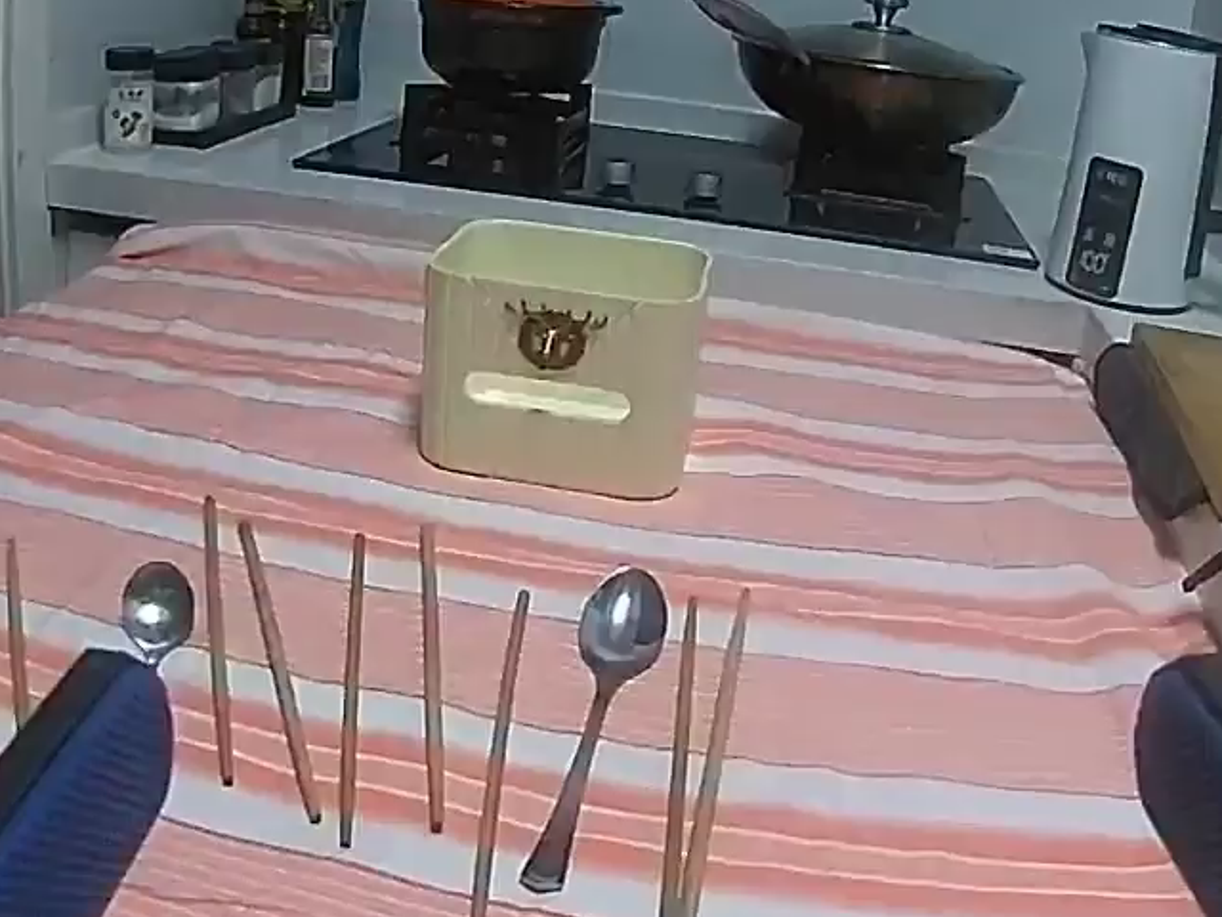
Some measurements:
The width of the cream rectangular plastic utensil holder is 15.9 cm.
Relative to the camera, the white electric kettle at (1140, 216) sits at a depth of 95.1 cm.
Comparing the spoon at (621, 629) with the cream rectangular plastic utensil holder, the object at greater depth is the cream rectangular plastic utensil holder.
